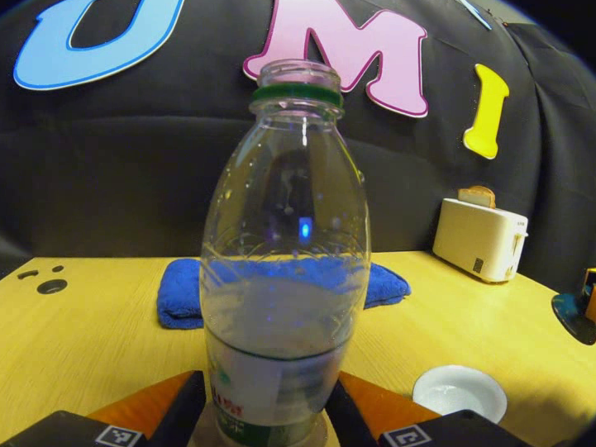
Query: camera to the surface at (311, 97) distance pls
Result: 7.8 centimeters
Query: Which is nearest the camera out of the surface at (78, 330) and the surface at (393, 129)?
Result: the surface at (78, 330)
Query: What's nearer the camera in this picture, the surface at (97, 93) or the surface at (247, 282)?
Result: the surface at (247, 282)
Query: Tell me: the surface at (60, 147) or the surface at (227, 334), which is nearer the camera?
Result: the surface at (227, 334)
